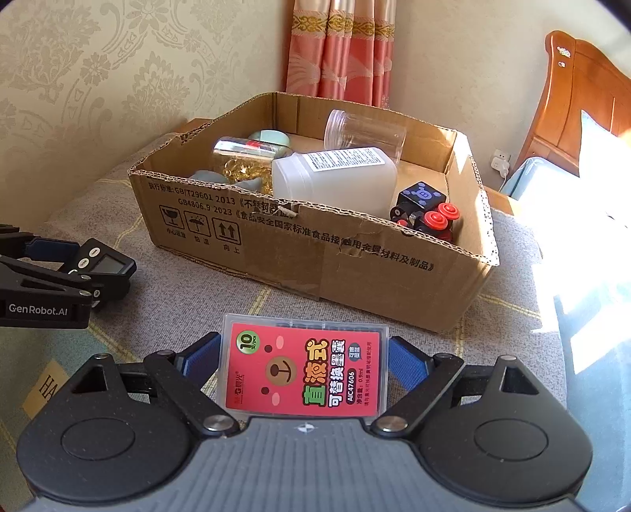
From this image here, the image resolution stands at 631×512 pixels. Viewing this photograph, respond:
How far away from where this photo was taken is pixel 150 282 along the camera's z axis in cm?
21.2

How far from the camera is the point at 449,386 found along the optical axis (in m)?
0.069

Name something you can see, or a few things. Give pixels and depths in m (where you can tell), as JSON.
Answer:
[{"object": "white bottle", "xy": [335, 179], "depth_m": 0.184}, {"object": "red card case", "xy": [302, 368], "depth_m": 0.126}, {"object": "cardboard box", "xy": [355, 272], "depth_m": 0.175}, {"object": "black cube toy", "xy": [424, 206], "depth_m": 0.217}, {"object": "wooden bed headboard", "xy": [584, 102]}, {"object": "clear jar", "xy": [365, 132]}]

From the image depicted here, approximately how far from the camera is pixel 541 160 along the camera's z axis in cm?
81.8

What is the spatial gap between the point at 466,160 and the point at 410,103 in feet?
3.705

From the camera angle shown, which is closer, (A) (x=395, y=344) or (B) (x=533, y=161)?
(A) (x=395, y=344)

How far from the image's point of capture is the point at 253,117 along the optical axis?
0.322 metres

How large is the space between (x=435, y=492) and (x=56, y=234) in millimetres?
359

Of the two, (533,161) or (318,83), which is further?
(533,161)

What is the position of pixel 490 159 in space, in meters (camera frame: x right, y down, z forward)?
(0.894, -0.539, 1.150)

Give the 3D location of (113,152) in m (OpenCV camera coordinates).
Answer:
(-0.277, -0.170, 0.333)

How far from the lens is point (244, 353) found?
0.417 feet

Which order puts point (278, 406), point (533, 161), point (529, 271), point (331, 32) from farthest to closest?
point (533, 161), point (331, 32), point (529, 271), point (278, 406)

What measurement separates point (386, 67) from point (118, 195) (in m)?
1.125

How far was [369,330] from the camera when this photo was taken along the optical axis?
0.136 meters

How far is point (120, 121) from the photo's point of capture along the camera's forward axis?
31.8 centimetres

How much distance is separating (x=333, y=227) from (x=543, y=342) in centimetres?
21.8

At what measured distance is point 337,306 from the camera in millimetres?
208
